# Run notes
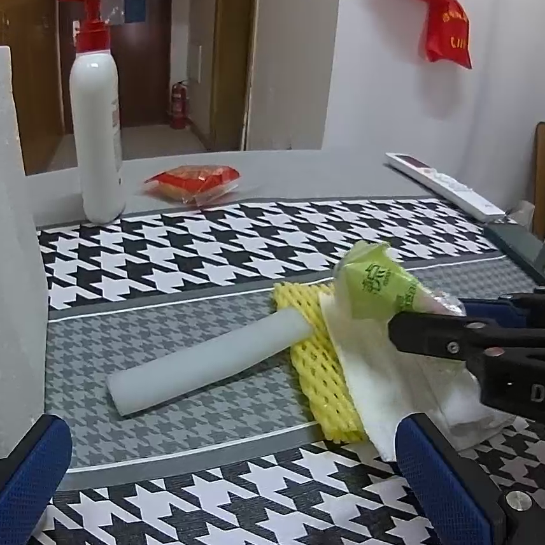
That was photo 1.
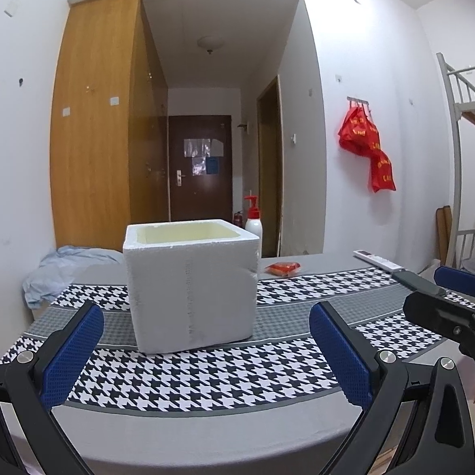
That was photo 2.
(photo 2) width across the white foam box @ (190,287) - 17.6 cm
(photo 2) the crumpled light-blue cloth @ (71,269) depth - 128.6 cm
